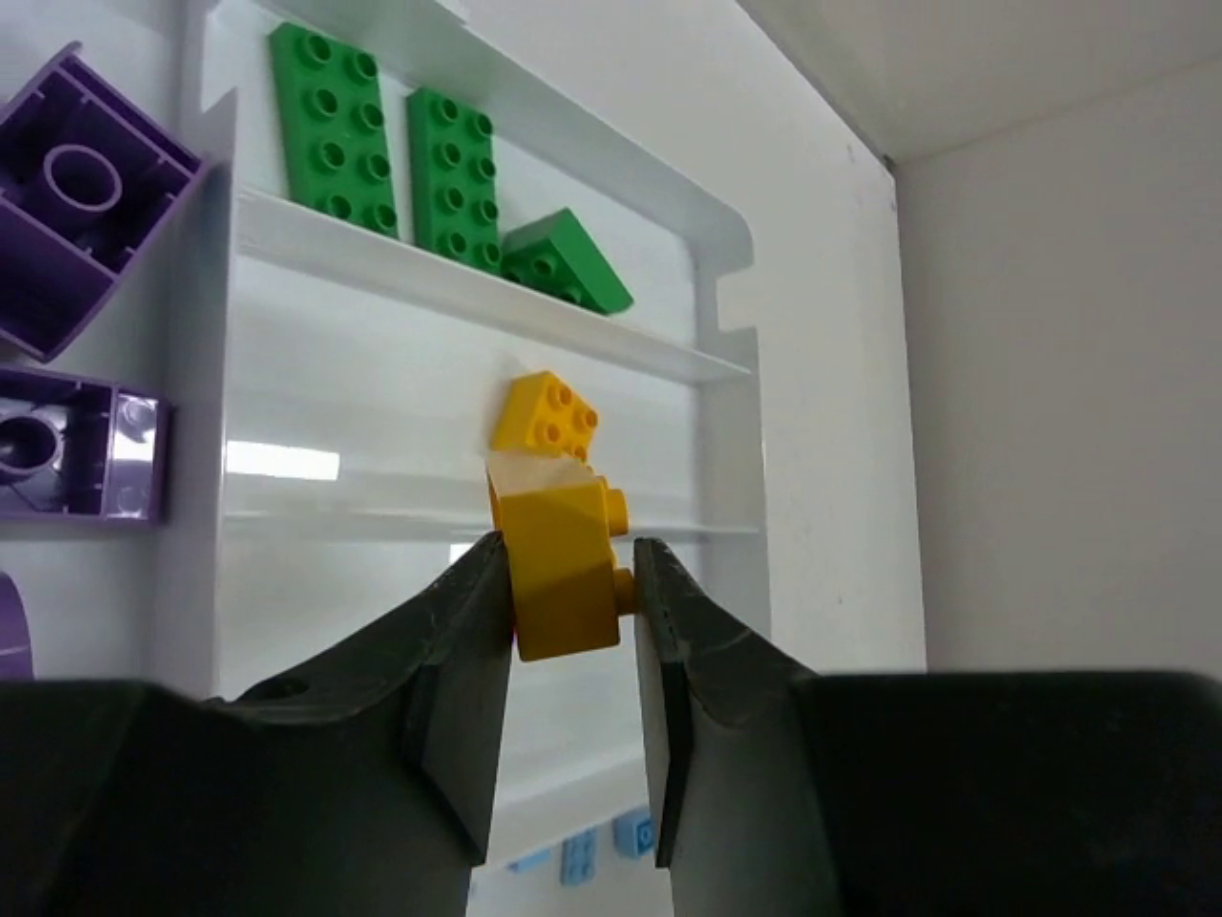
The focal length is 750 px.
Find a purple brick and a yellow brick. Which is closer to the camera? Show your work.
Purple brick: pixel (83, 440), depth ≈ 16.2 cm
Yellow brick: pixel (545, 419), depth ≈ 27.4 cm
Depths: 16.2 < 27.4
Answer: purple brick
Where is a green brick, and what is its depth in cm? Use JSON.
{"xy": [333, 119], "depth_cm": 22.5}
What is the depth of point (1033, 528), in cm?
63.8
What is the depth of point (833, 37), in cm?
55.7
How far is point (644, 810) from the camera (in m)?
0.32
